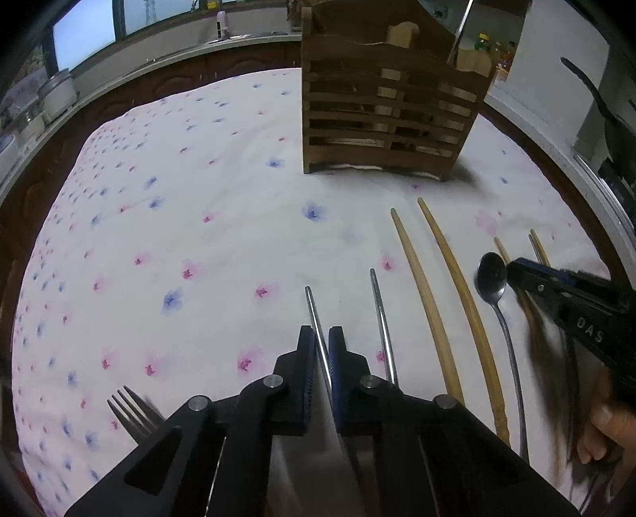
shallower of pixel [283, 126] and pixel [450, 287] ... pixel [450, 287]
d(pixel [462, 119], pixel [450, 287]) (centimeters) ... 13.5
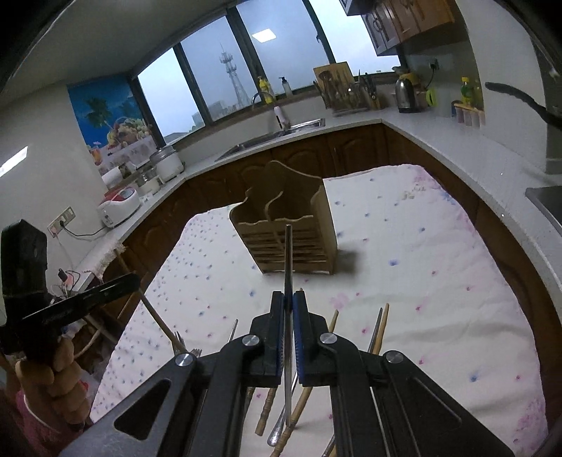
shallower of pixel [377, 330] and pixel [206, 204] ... pixel [377, 330]
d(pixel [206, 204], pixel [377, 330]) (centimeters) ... 159.2
